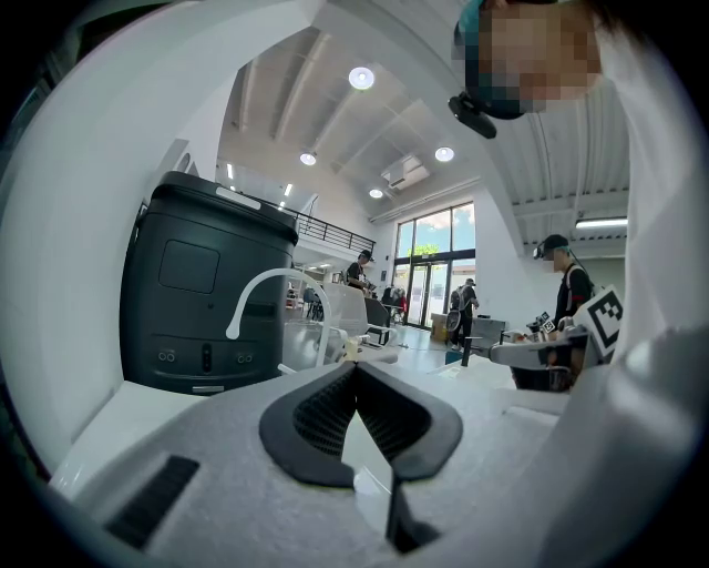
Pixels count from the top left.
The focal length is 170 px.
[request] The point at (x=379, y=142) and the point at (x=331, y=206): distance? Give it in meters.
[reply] Roughly 2.80 m in a straight line.
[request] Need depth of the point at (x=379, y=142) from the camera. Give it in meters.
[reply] It's about 4.02 m away.
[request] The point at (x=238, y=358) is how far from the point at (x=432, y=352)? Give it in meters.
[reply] approx 3.46 m
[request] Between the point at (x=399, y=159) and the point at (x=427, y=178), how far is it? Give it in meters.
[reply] 1.21 m
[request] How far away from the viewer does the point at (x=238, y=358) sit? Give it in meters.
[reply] It's about 0.43 m away.
